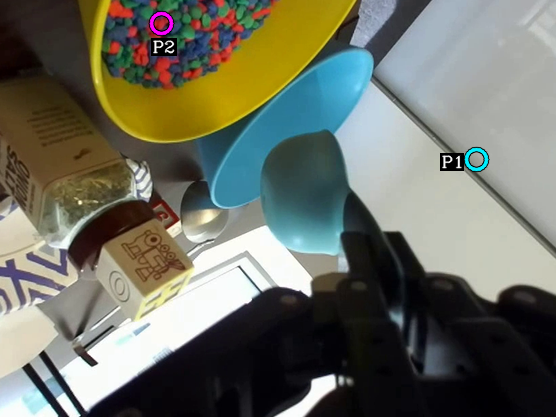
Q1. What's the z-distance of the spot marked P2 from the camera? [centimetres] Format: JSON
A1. {"value_cm": 24.6}

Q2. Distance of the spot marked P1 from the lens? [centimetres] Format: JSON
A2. {"value_cm": 166.5}

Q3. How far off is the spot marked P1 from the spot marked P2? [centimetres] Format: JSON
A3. {"value_cm": 159.6}

